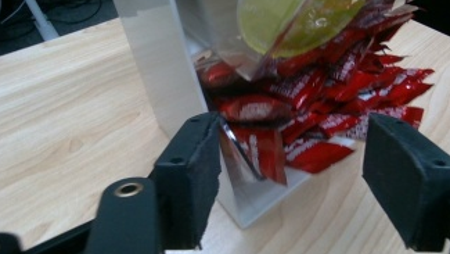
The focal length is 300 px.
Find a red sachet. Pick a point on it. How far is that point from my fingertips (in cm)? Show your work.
Where the fingertips would meet: pixel (288, 138), depth ≈ 11.4 cm
Red sachet: pixel (259, 140), depth ≈ 14.3 cm
Forward = object depth - fingertip depth = 14.3 - 11.4 = 2.9 cm
Right of the fingertips ≈ -1.1 cm
Down from the fingertips ≈ 0.3 cm
Straight-line distance = sqrt(forward^2 + right^2 + down^2) = sqrt(2.9^2 + (-1.1)^2 + 0.3^2) = 3.1 cm
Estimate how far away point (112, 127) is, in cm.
26.9
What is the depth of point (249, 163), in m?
0.15
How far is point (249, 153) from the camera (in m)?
0.15
